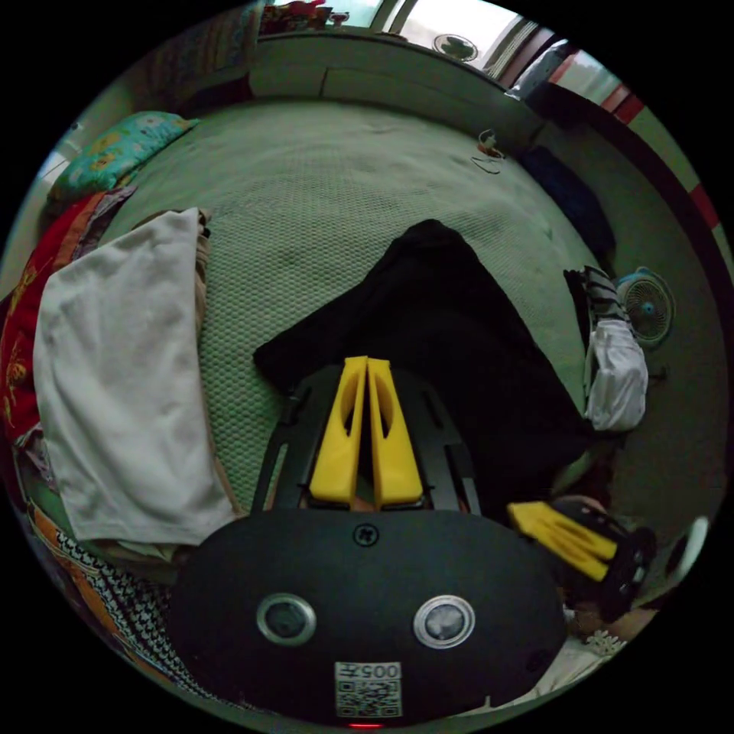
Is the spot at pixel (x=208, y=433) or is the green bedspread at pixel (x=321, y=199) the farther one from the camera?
the green bedspread at pixel (x=321, y=199)
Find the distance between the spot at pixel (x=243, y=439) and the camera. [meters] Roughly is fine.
0.23 meters
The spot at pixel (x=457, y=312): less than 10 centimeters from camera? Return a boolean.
false
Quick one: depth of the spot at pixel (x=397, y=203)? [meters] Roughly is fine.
0.36 meters
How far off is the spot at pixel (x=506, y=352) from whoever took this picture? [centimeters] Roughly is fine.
32 centimeters
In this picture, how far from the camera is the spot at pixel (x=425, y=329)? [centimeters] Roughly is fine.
29 centimeters
